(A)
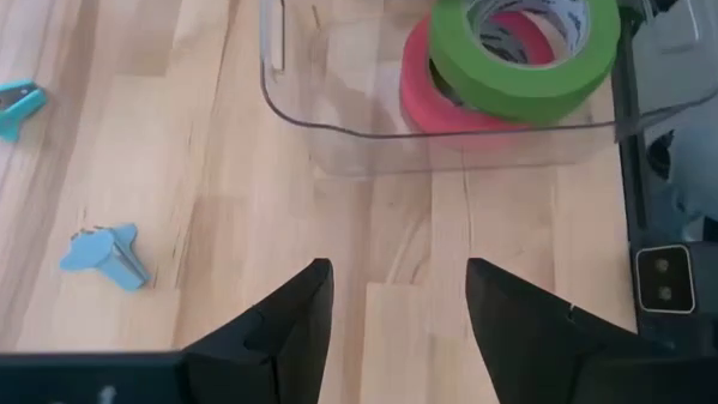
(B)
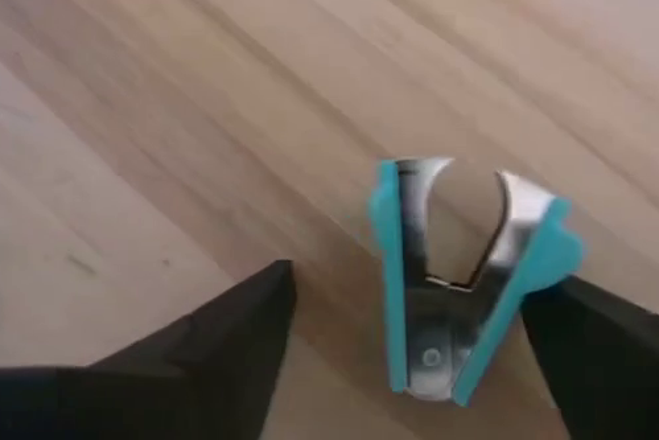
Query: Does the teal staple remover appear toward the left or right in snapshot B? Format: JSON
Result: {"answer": "right"}
